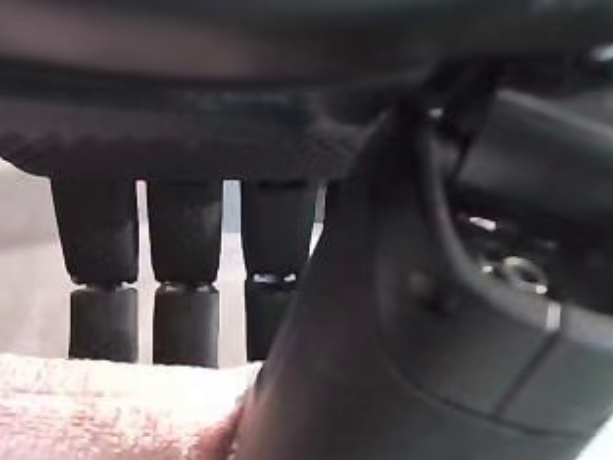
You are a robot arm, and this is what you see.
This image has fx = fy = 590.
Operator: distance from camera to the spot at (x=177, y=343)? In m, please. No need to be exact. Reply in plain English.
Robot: Around 0.15 m.
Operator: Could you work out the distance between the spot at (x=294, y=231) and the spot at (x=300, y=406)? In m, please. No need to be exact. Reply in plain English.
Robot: It's about 0.07 m.
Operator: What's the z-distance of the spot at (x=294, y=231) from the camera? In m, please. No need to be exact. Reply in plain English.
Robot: 0.13 m.
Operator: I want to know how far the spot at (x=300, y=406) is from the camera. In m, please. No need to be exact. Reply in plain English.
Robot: About 0.06 m.
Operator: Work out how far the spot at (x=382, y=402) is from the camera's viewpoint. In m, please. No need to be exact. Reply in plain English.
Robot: Looks like 0.06 m.
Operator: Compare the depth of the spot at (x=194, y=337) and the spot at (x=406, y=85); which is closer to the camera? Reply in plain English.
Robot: That would be the spot at (x=406, y=85).
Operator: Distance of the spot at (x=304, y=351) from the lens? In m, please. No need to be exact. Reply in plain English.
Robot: Maybe 0.06 m.
